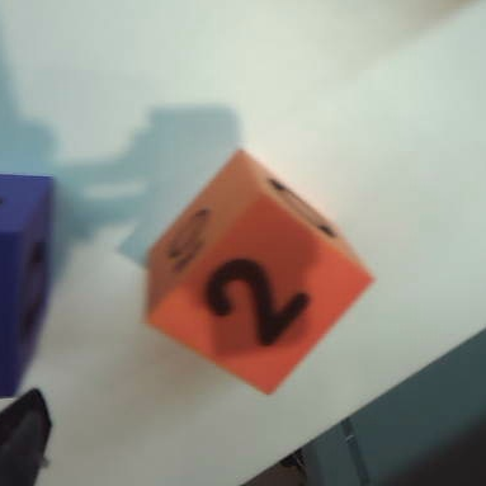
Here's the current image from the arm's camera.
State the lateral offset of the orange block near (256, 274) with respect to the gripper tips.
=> For the orange block near (256, 274): 13 mm left.
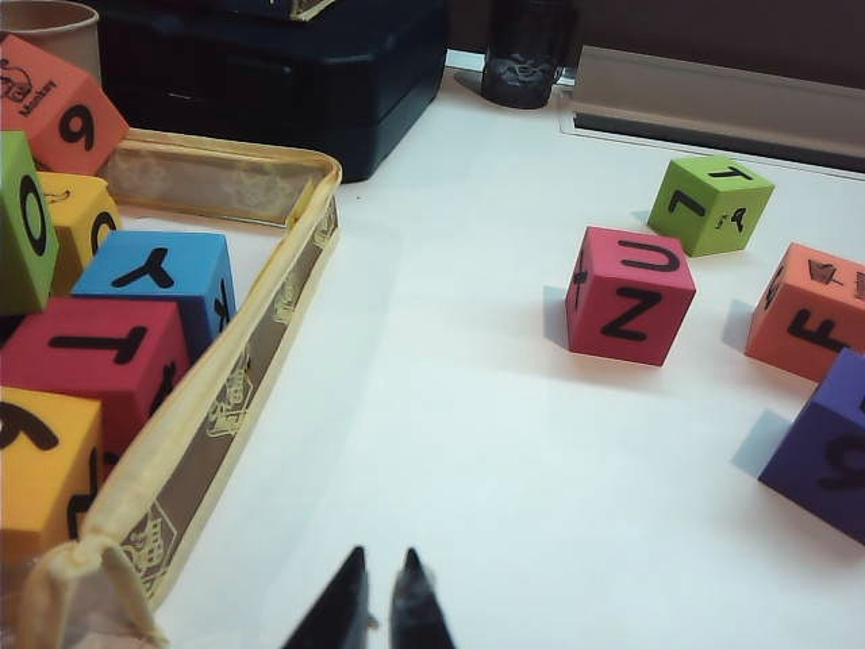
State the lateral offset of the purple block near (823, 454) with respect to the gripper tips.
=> For the purple block near (823, 454): 161 mm right.
